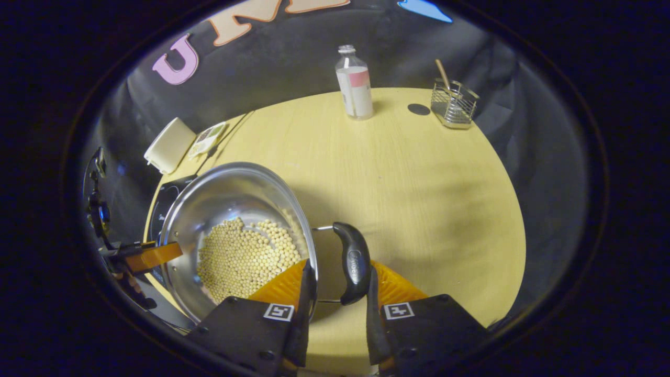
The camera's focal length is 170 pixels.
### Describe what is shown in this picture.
A fisheye view shows a gripper with orange fingers by the handle of a metal pot holding small pale round pieces, on a light wooden table with a bottle and a wire basket near the back.

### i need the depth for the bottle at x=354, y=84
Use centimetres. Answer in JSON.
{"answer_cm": 25.0}

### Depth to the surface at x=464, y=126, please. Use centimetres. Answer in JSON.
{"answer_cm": 26.3}

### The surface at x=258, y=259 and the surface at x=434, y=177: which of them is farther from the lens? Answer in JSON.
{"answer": "surface at x=434, y=177"}

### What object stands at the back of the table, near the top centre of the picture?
A clear bottle with a pink and white label

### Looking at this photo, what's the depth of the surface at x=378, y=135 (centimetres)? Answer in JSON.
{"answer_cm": 30.9}

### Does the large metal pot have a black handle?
Yes, it does

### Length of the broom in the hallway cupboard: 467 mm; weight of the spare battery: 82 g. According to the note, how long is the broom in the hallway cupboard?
467 mm

